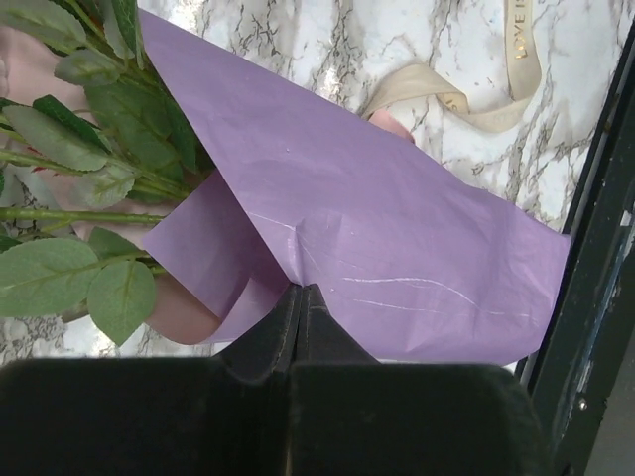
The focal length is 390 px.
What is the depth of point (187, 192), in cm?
21.1
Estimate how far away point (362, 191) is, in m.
0.18
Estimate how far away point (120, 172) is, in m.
0.18
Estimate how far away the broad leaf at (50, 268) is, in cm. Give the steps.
Actual size: about 3.6 cm
Edge pixels: (50, 239), (50, 313)
Size in the image = 313 - 239 = 74 px
Depth = focal length * actual size / size in the image = 390 * 3.6 / 74 = 19.0 cm
